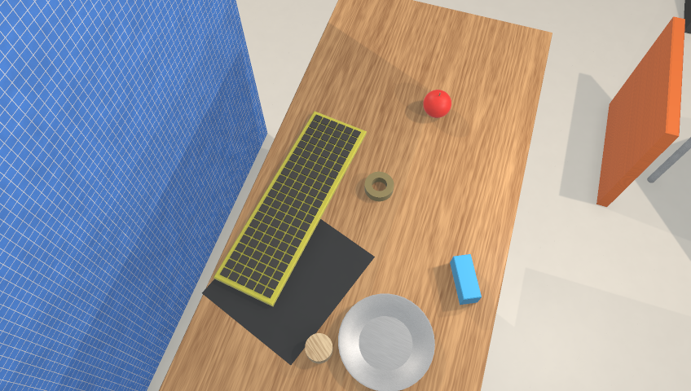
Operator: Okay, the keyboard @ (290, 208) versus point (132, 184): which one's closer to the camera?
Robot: keyboard @ (290, 208)
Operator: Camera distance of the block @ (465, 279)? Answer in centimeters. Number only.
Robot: 100
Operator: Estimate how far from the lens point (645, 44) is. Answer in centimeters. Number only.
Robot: 247
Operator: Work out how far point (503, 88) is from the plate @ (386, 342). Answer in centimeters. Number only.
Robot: 66
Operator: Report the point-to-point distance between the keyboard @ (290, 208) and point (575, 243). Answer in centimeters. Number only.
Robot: 137
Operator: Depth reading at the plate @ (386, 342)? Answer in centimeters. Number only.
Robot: 98
